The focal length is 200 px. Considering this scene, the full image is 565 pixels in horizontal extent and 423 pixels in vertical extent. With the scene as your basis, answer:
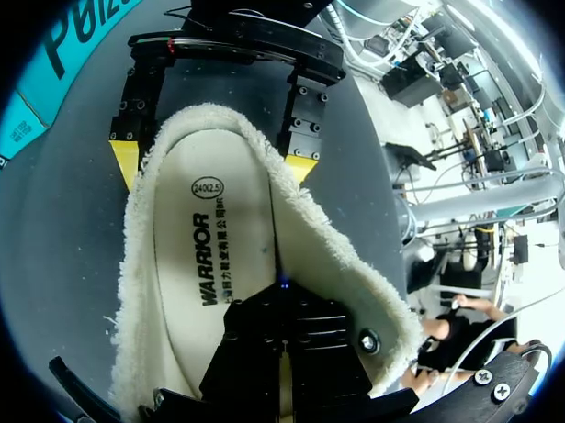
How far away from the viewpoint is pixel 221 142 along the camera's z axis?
10.2 cm

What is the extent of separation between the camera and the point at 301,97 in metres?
0.099

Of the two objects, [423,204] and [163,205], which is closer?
[163,205]

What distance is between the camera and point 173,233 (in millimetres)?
89

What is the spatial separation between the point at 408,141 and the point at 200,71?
211.7cm

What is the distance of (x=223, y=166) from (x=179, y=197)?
0.097 ft

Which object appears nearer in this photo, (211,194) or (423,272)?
(211,194)

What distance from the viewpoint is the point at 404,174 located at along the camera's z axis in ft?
3.032

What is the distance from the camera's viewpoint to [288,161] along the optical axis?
0.360 feet

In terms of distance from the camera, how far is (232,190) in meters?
0.103

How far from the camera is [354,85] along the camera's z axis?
21.6cm

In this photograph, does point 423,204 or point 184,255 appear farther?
point 423,204

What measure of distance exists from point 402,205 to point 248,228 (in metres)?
0.945

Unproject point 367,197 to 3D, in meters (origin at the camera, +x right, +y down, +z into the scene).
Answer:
(0.086, -0.014, 0.183)

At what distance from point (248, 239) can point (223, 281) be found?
27 mm

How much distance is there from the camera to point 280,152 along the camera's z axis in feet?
0.370

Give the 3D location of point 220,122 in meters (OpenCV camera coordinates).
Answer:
(-0.036, -0.052, 0.100)

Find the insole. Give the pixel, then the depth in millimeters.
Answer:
(224, 265), 97 millimeters
